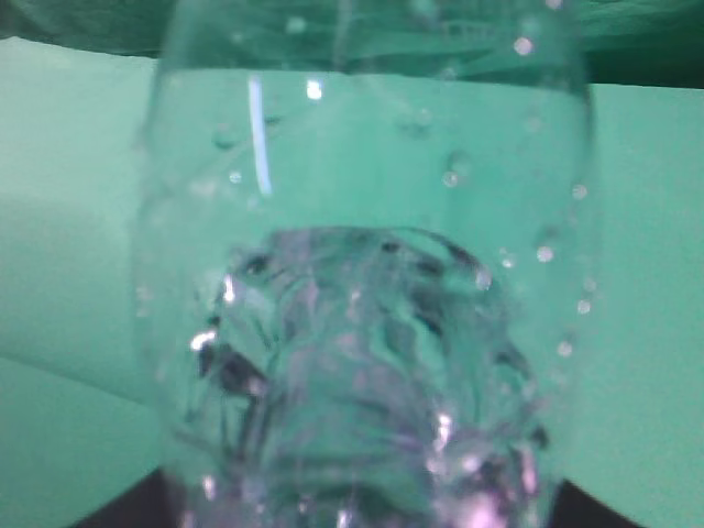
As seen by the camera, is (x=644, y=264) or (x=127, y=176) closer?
(x=644, y=264)

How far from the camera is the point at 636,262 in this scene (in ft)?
0.762

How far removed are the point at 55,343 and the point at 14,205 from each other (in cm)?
15.2

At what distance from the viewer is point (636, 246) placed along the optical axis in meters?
0.241

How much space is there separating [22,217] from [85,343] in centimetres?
14.1

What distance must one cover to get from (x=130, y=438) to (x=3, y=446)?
48mm

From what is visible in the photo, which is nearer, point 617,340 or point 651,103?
point 617,340

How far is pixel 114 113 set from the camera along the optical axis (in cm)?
45.7

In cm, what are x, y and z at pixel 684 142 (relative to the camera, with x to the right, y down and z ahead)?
(18.6, -5.7, 30.6)

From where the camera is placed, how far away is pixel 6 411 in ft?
0.685

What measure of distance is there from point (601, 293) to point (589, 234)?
0.143 feet

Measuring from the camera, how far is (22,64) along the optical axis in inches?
24.02

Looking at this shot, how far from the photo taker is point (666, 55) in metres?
0.385

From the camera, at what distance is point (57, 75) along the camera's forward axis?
0.557 meters

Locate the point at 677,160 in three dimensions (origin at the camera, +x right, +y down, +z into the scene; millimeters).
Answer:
(173, -45, 292)

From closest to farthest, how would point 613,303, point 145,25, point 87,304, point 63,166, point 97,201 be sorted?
1. point 613,303
2. point 87,304
3. point 97,201
4. point 63,166
5. point 145,25

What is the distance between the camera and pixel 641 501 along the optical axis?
0.500ft

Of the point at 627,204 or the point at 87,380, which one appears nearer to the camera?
the point at 87,380

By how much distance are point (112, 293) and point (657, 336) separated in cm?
23.5

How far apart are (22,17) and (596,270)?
717 millimetres

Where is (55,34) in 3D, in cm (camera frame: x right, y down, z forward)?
(-35.6, -25.0, 64.7)

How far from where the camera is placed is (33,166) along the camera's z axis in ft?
1.269

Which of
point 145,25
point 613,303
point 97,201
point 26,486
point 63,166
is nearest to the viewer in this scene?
point 26,486
